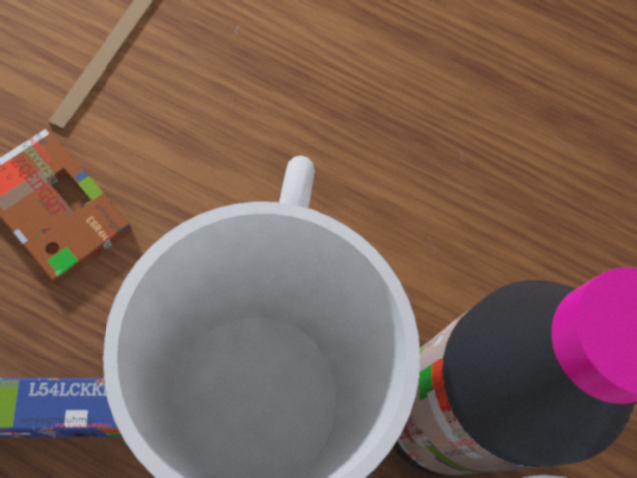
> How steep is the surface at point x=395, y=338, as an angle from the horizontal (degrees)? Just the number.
90
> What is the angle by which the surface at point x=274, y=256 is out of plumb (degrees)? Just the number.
2
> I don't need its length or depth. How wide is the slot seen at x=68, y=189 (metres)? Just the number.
0.010
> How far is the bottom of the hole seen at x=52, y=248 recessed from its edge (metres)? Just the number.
0.004
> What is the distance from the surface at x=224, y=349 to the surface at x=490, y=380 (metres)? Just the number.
0.145
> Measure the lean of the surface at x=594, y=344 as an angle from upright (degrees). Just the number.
90
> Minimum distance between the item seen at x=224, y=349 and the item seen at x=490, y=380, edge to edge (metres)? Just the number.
0.011
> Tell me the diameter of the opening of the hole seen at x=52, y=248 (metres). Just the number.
0.006
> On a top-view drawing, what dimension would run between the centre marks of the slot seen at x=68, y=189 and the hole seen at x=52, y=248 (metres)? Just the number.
0.029
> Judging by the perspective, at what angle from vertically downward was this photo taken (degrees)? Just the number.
22
